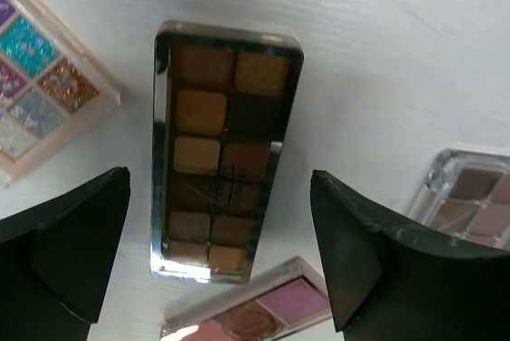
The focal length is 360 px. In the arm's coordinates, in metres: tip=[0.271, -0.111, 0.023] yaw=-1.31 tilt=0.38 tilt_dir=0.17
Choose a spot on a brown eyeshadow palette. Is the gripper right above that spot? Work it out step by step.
Brown eyeshadow palette: at (224, 160)
Spot straight below the gripper: (218, 168)
Gap right in the picture ≈ 0.002 m
Gap up in the picture ≈ 0.005 m
Picture right, in the arm's axes = (cos(yaw), sin(yaw)) = (cos(-1.31), sin(-1.31)) = (0.258, -0.966)
Picture up, in the arm's axes = (-sin(yaw), cos(yaw)) = (0.966, 0.258)
Move = gap right × picture right + gap up × picture up = 0.002 × (0.258, -0.966) + 0.005 × (0.966, 0.258) = (0.005, -0.001) m
Target = tip + move = (0.271, -0.111) + (0.005, -0.001) = (0.276, -0.112) m
Distance to move = √(0.005² + (-0.001)²) = 0.005 m
Lined up (within 0.02 m)? 0.005 < 0.02, so yes
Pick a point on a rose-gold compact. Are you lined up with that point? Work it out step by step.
Rose-gold compact: at (247, 320)
Spot straight below the gripper: (218, 168)
Gap right in the picture ≈ 0.015 m
Gap up in the picture ≈ -0.111 m
Picture right, in the arm's axes = (cos(yaw), sin(yaw)) = (cos(-1.31), sin(-1.31)) = (0.258, -0.966)
Picture up, in the arm's axes = (-sin(yaw), cos(yaw)) = (0.966, 0.258)
Move = gap right × picture right + gap up × picture up = 0.015 × (0.258, -0.966) + (-0.111) × (0.966, 0.258) = (-0.103, -0.043) m
Target = tip + move = (0.271, -0.111) + (-0.103, -0.043) = (0.168, -0.154) m
Distance to move = √((-0.103)² + (-0.043)²) = 0.112 m
Lined up (within 0.02 m)? 0.112 ≥ 0.02, so no
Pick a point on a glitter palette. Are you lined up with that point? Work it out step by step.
Glitter palette: at (10, 78)
Spot straight below the gripper: (218, 168)
Gap right in the picture ≈ -0.080 m
Gap up in the picture ≈ 0.041 m
Picture right, in the arm's axes = (cos(yaw), sin(yaw)) = (cos(-1.31), sin(-1.31)) = (0.258, -0.966)
Picture up, in the arm's axes = (-sin(yaw), cos(yaw)) = (0.966, 0.258)
Move = gap right × picture right + gap up × picture up = -0.080 × (0.258, -0.966) + 0.041 × (0.966, 0.258) = (0.019, 0.088) m
Target = tip + move = (0.271, -0.111) + (0.019, 0.088) = (0.290, -0.023) m
Distance to move = √(0.019² + 0.088²) = 0.090 m
Lined up (within 0.02 m)? 0.090 ≥ 0.02, so no
